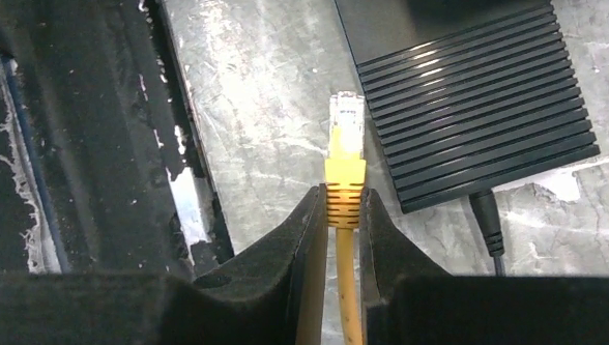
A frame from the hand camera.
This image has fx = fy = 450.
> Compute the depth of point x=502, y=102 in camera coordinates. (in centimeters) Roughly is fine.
13 centimeters
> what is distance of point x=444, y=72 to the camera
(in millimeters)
137 millimeters
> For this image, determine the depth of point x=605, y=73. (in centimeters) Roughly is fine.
15 centimeters
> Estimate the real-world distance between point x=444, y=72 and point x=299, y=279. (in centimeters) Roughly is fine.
9 centimeters
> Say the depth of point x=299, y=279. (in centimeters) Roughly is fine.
8 centimeters
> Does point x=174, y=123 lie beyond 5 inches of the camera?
yes
